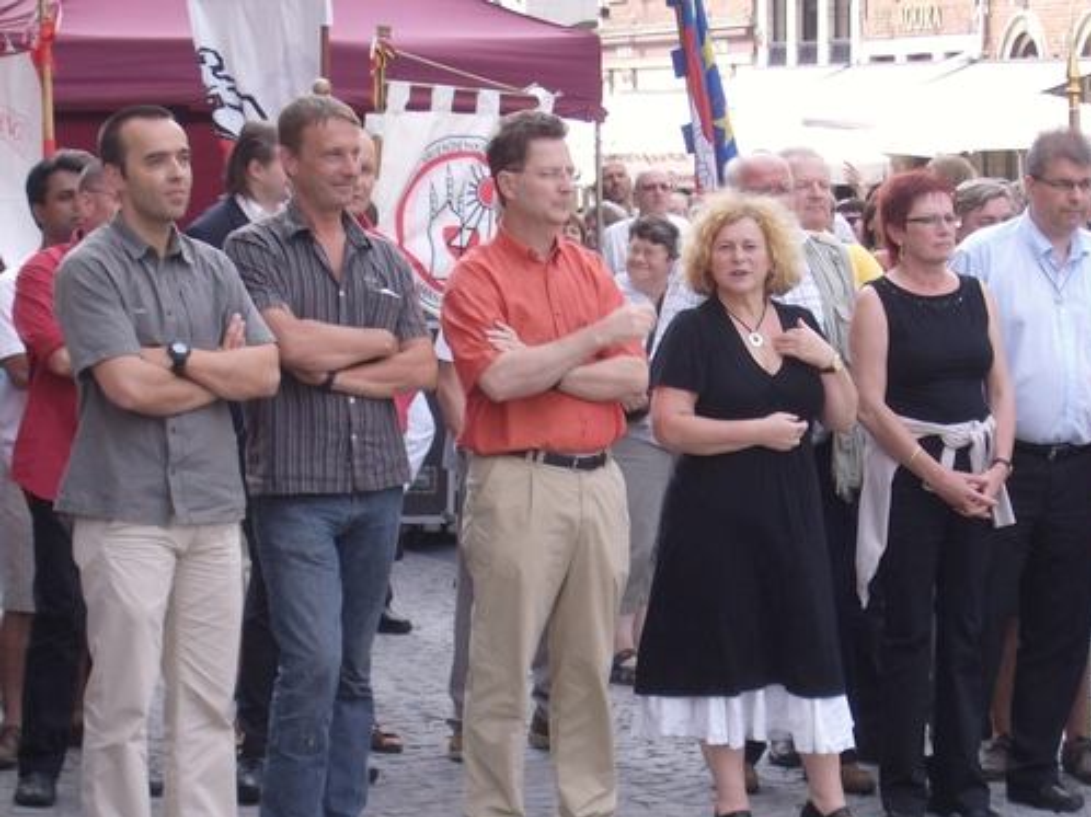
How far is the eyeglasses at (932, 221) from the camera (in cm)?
1065.0
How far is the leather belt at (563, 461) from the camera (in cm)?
971.0
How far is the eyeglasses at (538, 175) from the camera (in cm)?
966.0
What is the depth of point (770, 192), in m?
11.310
